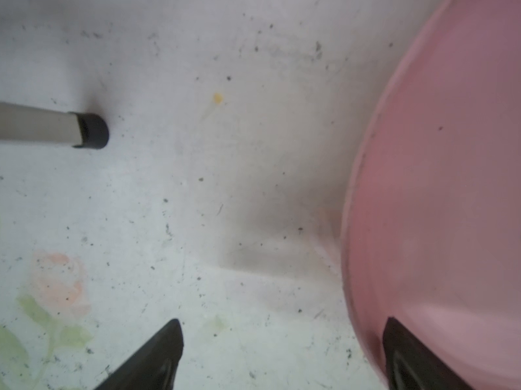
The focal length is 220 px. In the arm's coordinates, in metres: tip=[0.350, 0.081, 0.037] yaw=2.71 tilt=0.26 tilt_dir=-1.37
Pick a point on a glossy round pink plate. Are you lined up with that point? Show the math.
Glossy round pink plate: at (472, 217)
Where the gripper would land: (286, 293)
Gap right in the image ≈ 0.081 m
Gap up in the image ≈ 0.045 m
Image right, in the arm's axes = (cos(yaw), sin(yaw)) = (cos(2.71), sin(2.71)) = (-0.908, 0.418)
Image up, in the arm's axes = (-sin(yaw), cos(yaw)) = (-0.418, -0.908)
Move = gap right × image right + gap up × image up = 0.081 × (-0.908, 0.418) + 0.045 × (-0.418, -0.908) = (-0.092, -0.007) m
Goal = tip + move = (0.350, 0.081) + (-0.092, -0.007) = (0.258, 0.074) m
Length of the move = √((-0.092)² + (-0.007)²) = 0.092 m
Lined up (within 0.02 m)? 0.092 ≥ 0.02, so no
